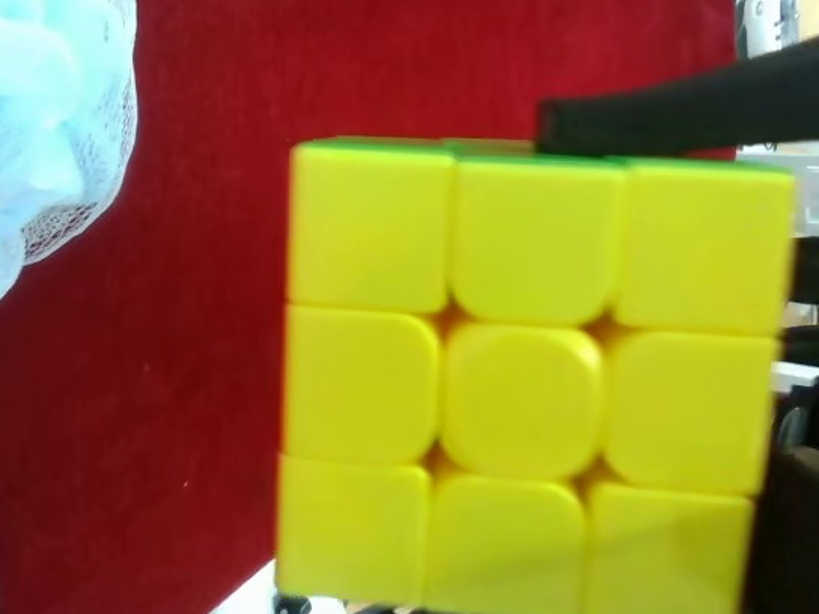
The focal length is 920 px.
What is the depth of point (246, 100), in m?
0.375
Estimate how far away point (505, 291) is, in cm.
11.3
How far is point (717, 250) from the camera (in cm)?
11.0
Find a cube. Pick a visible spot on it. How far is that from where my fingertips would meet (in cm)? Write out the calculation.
Where the fingertips would meet: pixel (369, 525), depth ~ 12.0 cm
Cube: pixel (706, 256), depth ~ 11.0 cm
Forward = object depth - fingertip depth = 11.0 - 12.0 = -1.0 cm
Right of the fingertips ~ 4.0 cm
Down from the fingertips ~ -3.4 cm
Straight-line distance = sqrt(forward**2 + right**2 + down**2) = sqrt((-1.0)**2 + 4.0**2 + (-3.4)**2) = 5.3 cm
